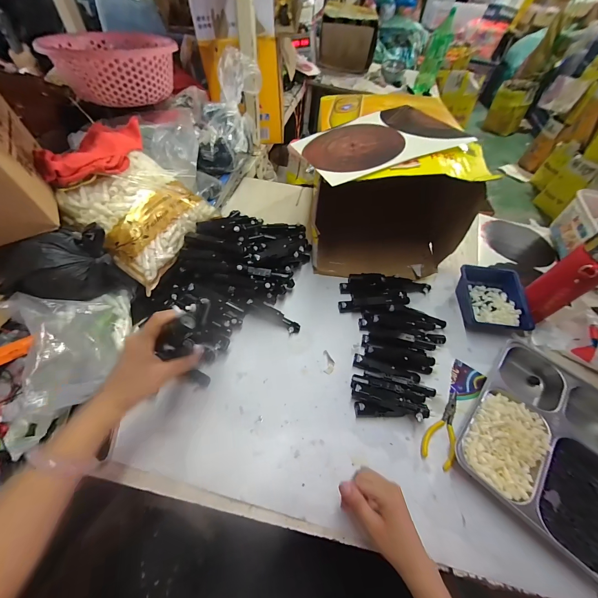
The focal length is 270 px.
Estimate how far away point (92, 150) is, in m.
0.47
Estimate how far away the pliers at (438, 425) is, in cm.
44.2
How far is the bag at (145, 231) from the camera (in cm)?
52.0
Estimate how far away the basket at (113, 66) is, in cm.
65.6
